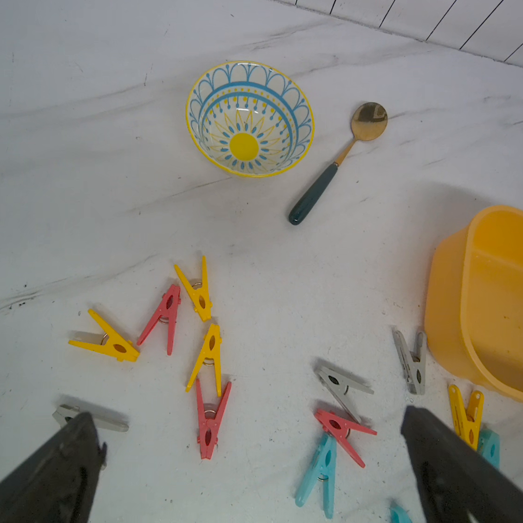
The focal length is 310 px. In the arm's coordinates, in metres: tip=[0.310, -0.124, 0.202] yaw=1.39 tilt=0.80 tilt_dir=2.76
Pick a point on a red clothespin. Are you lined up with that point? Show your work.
Red clothespin: at (335, 425)
Going straight down, the gripper lands at: (196, 377)
Offset right in the image ≈ 0.122 m
Offset up in the image ≈ -0.040 m
Image right, in the arm's axes = (cos(yaw), sin(yaw)) = (cos(1.39), sin(1.39)) = (0.180, 0.984)
Image up, in the arm's axes = (-sin(yaw), cos(yaw)) = (-0.984, 0.180)
Move = offset right * image right + offset up * image up = 0.122 * (0.180, 0.984) + (-0.040) * (-0.984, 0.180) = (0.061, 0.113) m
New position = tip + move = (0.310, -0.124) + (0.061, 0.113) = (0.371, -0.011) m
Length of the move = sqrt(0.061^2 + 0.113^2) = 0.128 m
Lined up (within 0.02 m)? 0.128 >= 0.02, so no
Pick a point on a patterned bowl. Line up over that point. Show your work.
Patterned bowl: at (248, 113)
Going straight down, the gripper lands at: (196, 377)
Offset right in the image ≈ 0.045 m
Offset up in the image ≈ 0.248 m
Image right, in the arm's axes = (cos(yaw), sin(yaw)) = (cos(1.39), sin(1.39)) = (0.180, 0.984)
Image up, in the arm's axes = (-sin(yaw), cos(yaw)) = (-0.984, 0.180)
Move = offset right * image right + offset up * image up = 0.045 * (0.180, 0.984) + 0.248 * (-0.984, 0.180) = (-0.236, 0.089) m
New position = tip + move = (0.310, -0.124) + (-0.236, 0.089) = (0.074, -0.035) m
Length of the move = sqrt((-0.236)^2 + 0.089^2) = 0.252 m
Lined up before moving (within 0.02 m)? 0.252 >= 0.02, so no
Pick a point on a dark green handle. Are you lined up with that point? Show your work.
Dark green handle: at (301, 210)
Going straight down, the gripper lands at: (196, 377)
Offset right in the image ≈ 0.100 m
Offset up in the image ≈ 0.147 m
Image right, in the arm's axes = (cos(yaw), sin(yaw)) = (cos(1.39), sin(1.39)) = (0.180, 0.984)
Image up, in the arm's axes = (-sin(yaw), cos(yaw)) = (-0.984, 0.180)
Move = offset right * image right + offset up * image up = 0.100 * (0.180, 0.984) + 0.147 * (-0.984, 0.180) = (-0.127, 0.125) m
New position = tip + move = (0.310, -0.124) + (-0.127, 0.125) = (0.183, 0.001) m
Length of the move = sqrt((-0.127)^2 + 0.125^2) = 0.178 m
Lined up (within 0.02 m)? 0.178 >= 0.02, so no
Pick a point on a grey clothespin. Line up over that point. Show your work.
Grey clothespin: at (409, 357)
Going straight down, the gripper lands at: (196, 377)
Offset right in the image ≈ 0.201 m
Offset up in the image ≈ 0.013 m
Image right, in the arm's axes = (cos(yaw), sin(yaw)) = (cos(1.39), sin(1.39)) = (0.180, 0.984)
Image up, in the arm's axes = (-sin(yaw), cos(yaw)) = (-0.984, 0.180)
Move = offset right * image right + offset up * image up = 0.201 * (0.180, 0.984) + 0.013 * (-0.984, 0.180) = (0.023, 0.200) m
New position = tip + move = (0.310, -0.124) + (0.023, 0.200) = (0.333, 0.076) m
Length of the move = sqrt(0.023^2 + 0.200^2) = 0.201 m
Lined up before moving (within 0.02 m)? 0.201 >= 0.02, so no
